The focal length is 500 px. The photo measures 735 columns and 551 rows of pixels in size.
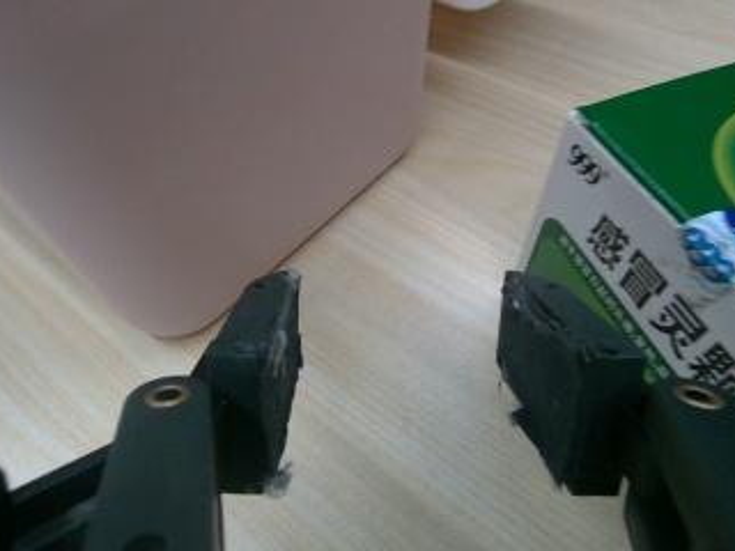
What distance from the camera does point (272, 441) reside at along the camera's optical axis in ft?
0.247

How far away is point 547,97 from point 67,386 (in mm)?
235

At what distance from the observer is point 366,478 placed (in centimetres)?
14.1

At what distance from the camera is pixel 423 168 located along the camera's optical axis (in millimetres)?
214

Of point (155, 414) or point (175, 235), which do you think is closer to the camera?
point (155, 414)

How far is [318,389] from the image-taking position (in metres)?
0.157

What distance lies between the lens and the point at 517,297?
0.092m

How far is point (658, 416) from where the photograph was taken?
0.066 metres

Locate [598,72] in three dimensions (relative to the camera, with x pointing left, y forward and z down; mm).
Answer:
(-116, 252, -102)

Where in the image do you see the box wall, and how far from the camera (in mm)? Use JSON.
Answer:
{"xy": [168, 127], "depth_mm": 94}

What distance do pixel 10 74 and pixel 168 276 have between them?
0.080m

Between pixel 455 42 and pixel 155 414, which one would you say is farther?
pixel 455 42

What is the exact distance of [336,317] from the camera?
0.172m

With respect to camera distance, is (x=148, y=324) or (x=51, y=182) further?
(x=148, y=324)

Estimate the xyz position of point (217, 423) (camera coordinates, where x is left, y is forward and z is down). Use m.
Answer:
(0.021, 0.070, 0.021)

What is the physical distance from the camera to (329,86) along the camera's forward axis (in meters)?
0.147

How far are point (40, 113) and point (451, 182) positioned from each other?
6.19 inches

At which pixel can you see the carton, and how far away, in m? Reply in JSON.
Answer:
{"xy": [708, 219], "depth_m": 0.097}

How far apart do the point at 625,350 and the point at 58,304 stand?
18.4 centimetres
